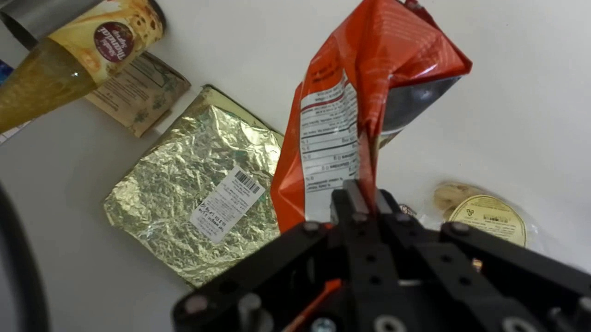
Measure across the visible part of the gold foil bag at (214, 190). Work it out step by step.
True span ≈ 25.2 cm
Endpoints: (155, 256), (270, 130)
Span in pixels = √((270 - 155)² + (256 - 130)²) = 171 px
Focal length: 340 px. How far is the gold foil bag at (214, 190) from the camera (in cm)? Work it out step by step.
Distance = focal length · true span / span in pixels = 340 · 25.2 / 171 = 50.1 cm
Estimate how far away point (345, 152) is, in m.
0.166
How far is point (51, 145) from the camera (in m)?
0.521
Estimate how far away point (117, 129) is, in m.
0.554
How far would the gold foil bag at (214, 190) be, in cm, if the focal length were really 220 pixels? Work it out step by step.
Distance = focal length · true span / span in pixels = 220 · 25.2 / 171 = 32.4 cm
